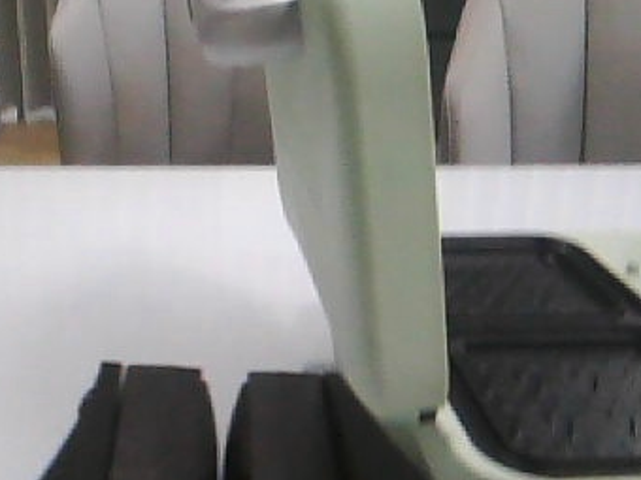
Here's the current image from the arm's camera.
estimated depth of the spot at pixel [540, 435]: 39.8 cm
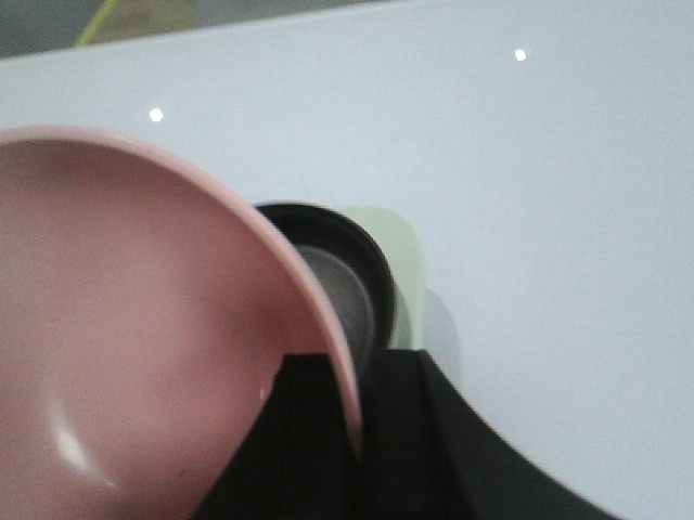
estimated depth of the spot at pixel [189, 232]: 13.3 cm
